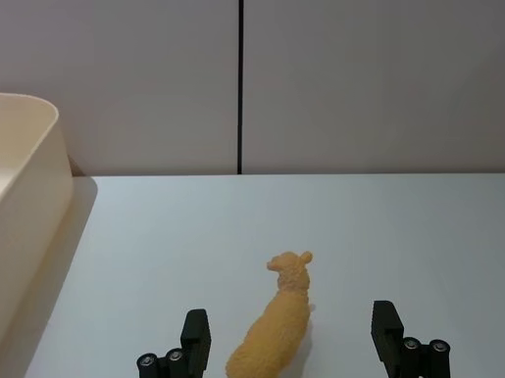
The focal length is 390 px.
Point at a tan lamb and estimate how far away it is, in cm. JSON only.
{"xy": [268, 345], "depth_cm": 19.3}
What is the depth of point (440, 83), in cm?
39.2
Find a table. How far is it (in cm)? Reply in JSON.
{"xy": [458, 245], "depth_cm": 36.2}
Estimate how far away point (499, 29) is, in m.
0.363
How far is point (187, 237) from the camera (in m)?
0.335
